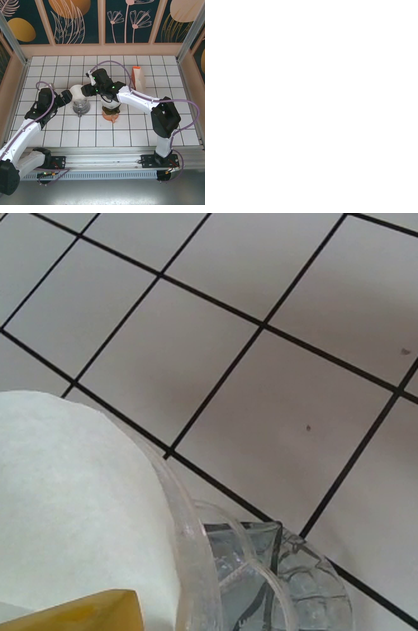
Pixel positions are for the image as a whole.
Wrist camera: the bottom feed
vertical aim offset for the thin white paper coffee filter at pixel (13, 487), gripper frame (millimetres): up: 8
fingertip plane to the thin white paper coffee filter at pixel (13, 487) (millimetres): 30
the thin white paper coffee filter at pixel (13, 487) horizontal offset from tool tip (millimetres): left: 64
